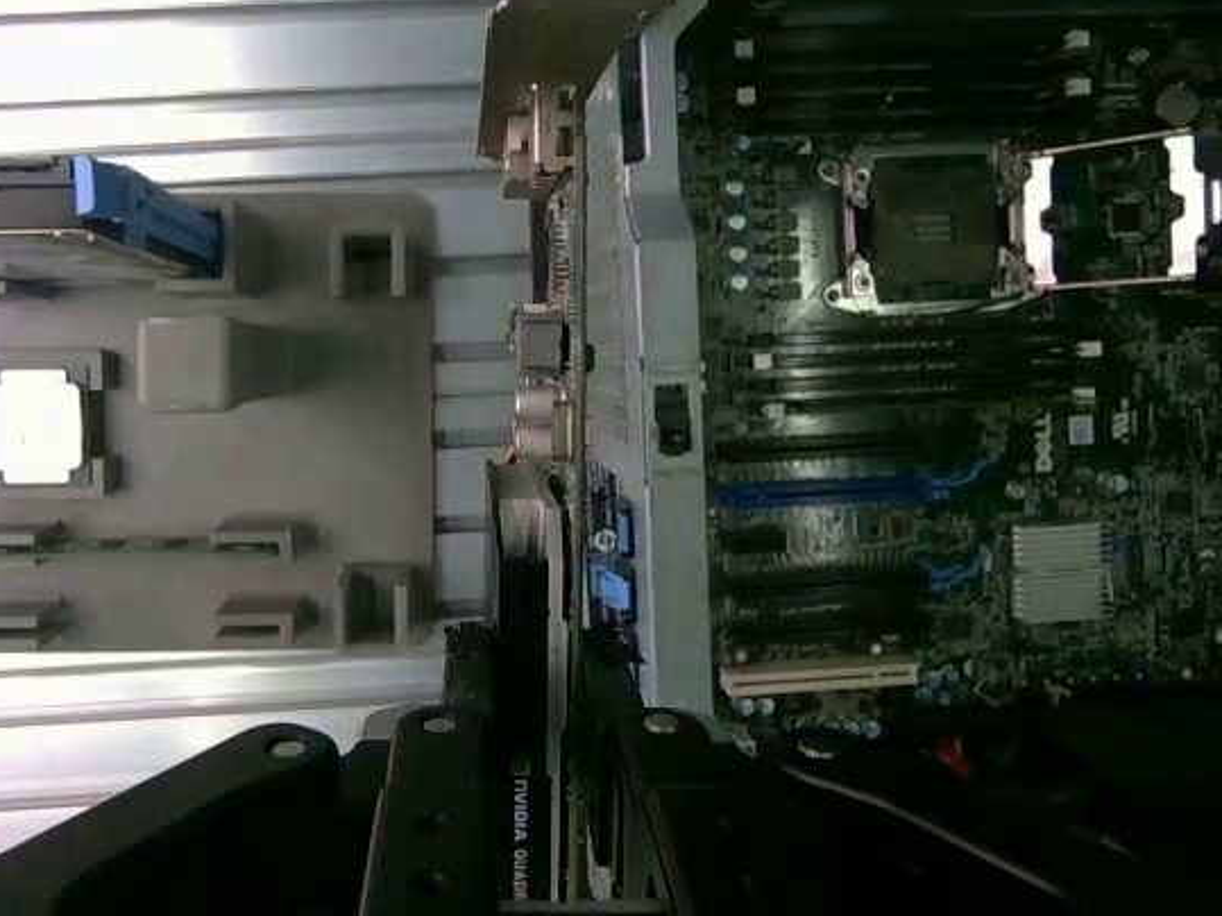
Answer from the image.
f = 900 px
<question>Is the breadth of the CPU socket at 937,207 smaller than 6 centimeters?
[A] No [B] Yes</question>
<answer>[A]</answer>
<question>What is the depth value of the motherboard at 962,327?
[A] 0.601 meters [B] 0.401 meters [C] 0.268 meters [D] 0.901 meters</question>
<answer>[B]</answer>
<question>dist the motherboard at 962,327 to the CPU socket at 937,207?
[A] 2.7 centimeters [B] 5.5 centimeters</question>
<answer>[B]</answer>
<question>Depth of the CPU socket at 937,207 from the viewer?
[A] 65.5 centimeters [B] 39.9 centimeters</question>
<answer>[B]</answer>
